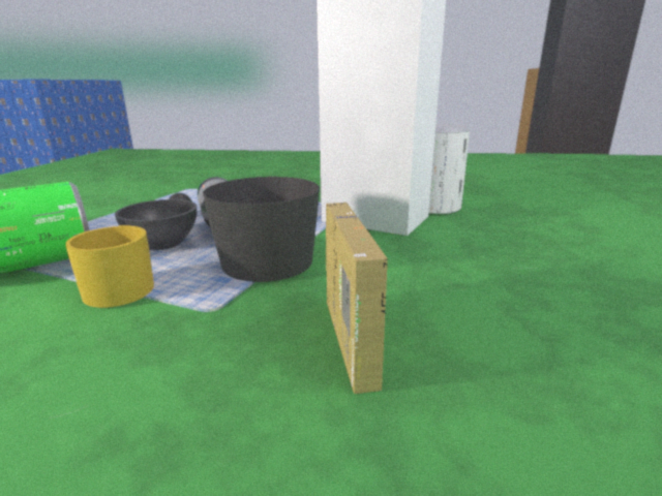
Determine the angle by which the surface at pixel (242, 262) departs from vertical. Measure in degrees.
About 7°.
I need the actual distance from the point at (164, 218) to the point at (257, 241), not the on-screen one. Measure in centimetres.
About 12 cm.
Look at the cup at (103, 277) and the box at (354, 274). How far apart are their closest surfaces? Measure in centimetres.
About 15 cm.
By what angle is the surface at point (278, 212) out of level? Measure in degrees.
About 85°.
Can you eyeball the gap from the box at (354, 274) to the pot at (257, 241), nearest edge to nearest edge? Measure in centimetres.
About 5 cm.
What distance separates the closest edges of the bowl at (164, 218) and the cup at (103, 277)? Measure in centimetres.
About 4 cm.
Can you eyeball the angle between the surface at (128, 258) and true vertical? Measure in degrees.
About 0°.
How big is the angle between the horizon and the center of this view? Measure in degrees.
About 22°.
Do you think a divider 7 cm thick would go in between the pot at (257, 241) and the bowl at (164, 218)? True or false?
False.
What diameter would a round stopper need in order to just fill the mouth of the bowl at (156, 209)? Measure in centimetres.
About 7 cm.
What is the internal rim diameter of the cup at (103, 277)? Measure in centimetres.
About 5 cm.
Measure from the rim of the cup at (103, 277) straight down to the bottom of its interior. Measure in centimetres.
About 4 cm.
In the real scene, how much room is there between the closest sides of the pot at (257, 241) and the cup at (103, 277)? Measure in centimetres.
About 5 cm.
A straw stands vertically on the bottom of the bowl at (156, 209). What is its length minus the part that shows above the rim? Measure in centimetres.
About 3 cm.
